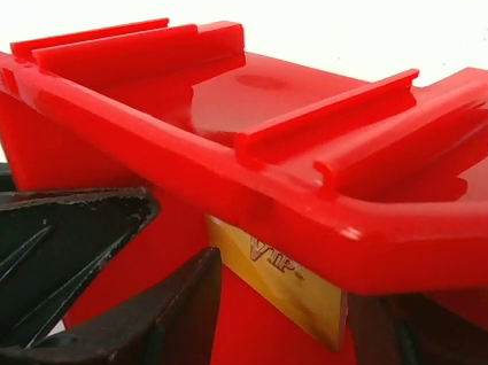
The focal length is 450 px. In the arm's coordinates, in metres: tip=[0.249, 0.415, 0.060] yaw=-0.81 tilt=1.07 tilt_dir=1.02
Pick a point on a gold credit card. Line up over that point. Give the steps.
Gold credit card: pixel (292, 288)
Spot straight below the gripper: (302, 261)
Offset right in the image ≈ -0.008 m
Offset up in the image ≈ -0.009 m
Image right, in the arm's axes = (cos(yaw), sin(yaw)) = (cos(-0.81), sin(-0.81)) = (0.689, -0.724)
Image up, in the arm's axes = (-sin(yaw), cos(yaw)) = (0.724, 0.689)
Move = offset right × image right + offset up × image up = -0.008 × (0.689, -0.724) + (-0.009) × (0.724, 0.689) = (-0.012, 0.000) m
Target = tip + move = (0.249, 0.415) + (-0.012, 0.000) = (0.237, 0.415) m
Length of the move = √((-0.012)² + 0.000²) = 0.012 m
Lined up before the move (within 0.02 m)? 0.012 < 0.02, so yes
